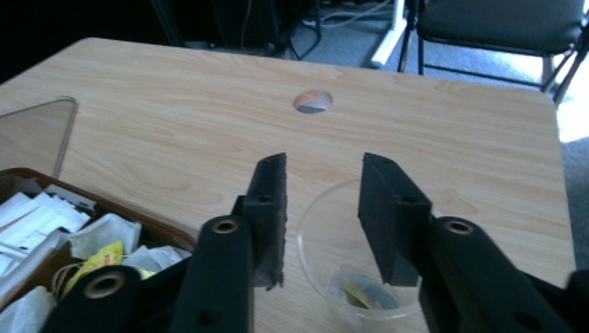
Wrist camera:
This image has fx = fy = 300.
Work out how far pixel [142, 168] is from the camera's viewpoint.
[A] 33.2 centimetres
[B] 16.2 centimetres
[C] 67.8 centimetres
[D] 138.6 centimetres
A
what's the real distance pixel [354, 153] to pixel [20, 247]
[A] 14.6 centimetres
[B] 62.7 centimetres
[C] 30.3 centimetres
[D] 7.1 centimetres
C
If you measured straight from pixel [577, 122] to pixel [379, 139] with a ruler, what would you get?
[A] 56.9 centimetres
[B] 121.4 centimetres
[C] 26.6 centimetres
B
Camera distance of pixel [354, 153]?
[A] 17.9 centimetres
[B] 10.5 centimetres
[C] 30.5 centimetres
C
Estimate the distance between the camera and pixel [20, 247].
[A] 11.9 centimetres
[B] 24.6 centimetres
B
Tell me if pixel [378, 65] is farther away than pixel [88, 167].
[A] No
[B] Yes
B
Pixel [577, 122] is further than pixel [379, 139] by how much?
[A] 76.8 centimetres
[B] 32.3 centimetres
[C] 49.8 centimetres
A
